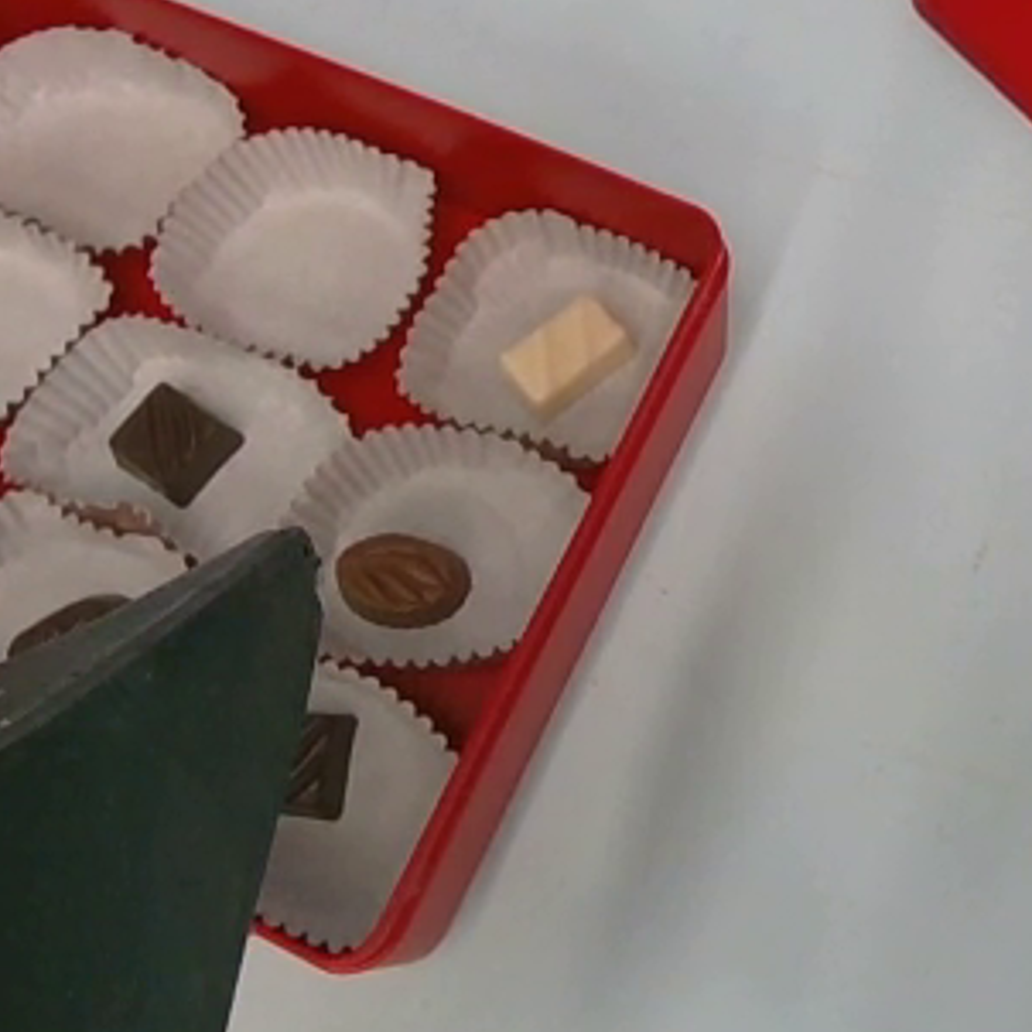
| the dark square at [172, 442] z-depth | 37 centimeters |
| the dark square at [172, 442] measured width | 3 centimeters |
